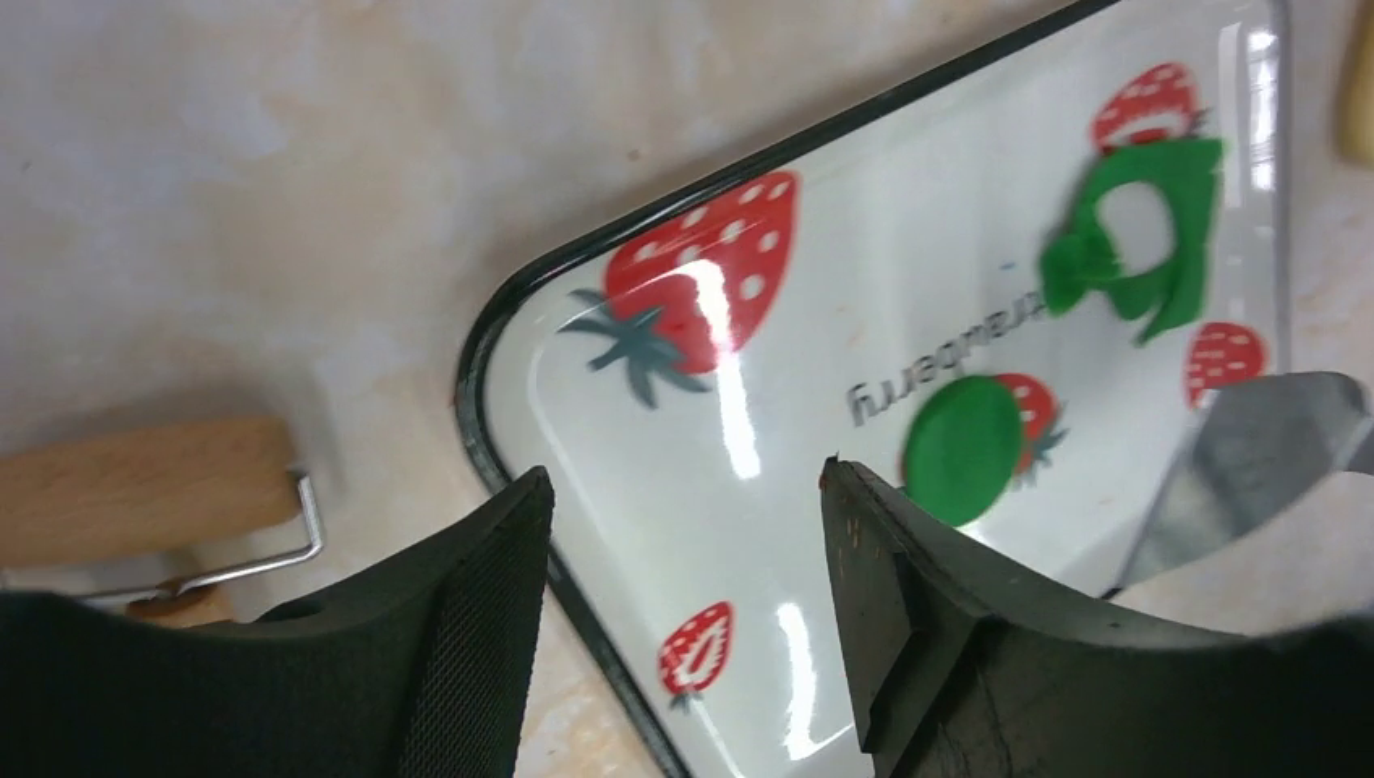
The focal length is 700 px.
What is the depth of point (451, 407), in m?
0.204
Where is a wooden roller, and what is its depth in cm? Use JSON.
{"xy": [159, 490], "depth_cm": 15.6}
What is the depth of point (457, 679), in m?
0.082
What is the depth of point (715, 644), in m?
0.265
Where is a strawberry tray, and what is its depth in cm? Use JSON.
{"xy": [728, 341], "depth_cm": 23.4}
